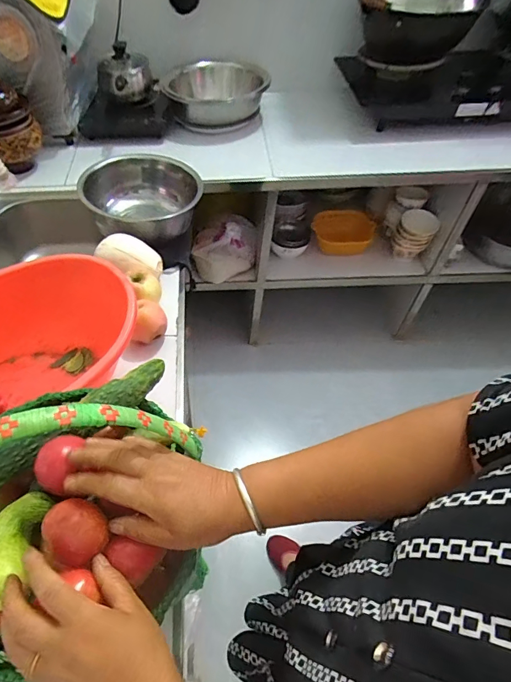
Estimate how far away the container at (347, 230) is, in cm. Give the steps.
Endpoints: (312, 228), (376, 228)
Actual span ≈ 24.3 cm
Apparent span = 376 − 312 = 64 px
Focal length ≈ 410 px
Distance = focal length × actual span ÷ apparent span = 410 × 24.3 ÷ 64 = 155.7 cm
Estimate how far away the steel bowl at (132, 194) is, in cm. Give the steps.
Endpoints: (77, 190), (203, 190)
Actual span ≈ 31.5 cm
Apparent span = 203 − 77 = 126 px
Distance = focal length × actual span ÷ apparent span = 410 × 31.5 ÷ 126 = 102.5 cm
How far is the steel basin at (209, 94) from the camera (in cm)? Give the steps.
Endpoints: (160, 85), (270, 85)
Actual span ≈ 38.2 cm
Apparent span = 270 − 160 = 110 px
Distance = focal length × actual span ÷ apparent span = 410 × 38.2 ÷ 110 = 142.4 cm
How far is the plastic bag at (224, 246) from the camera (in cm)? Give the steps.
Endpoints: (224, 215), (224, 283)
Actual span ≈ 25.0 cm
Apparent span = 283 − 215 = 68 px
Distance = focal length × actual span ÷ apparent span = 410 × 25.0 ÷ 68 = 150.7 cm
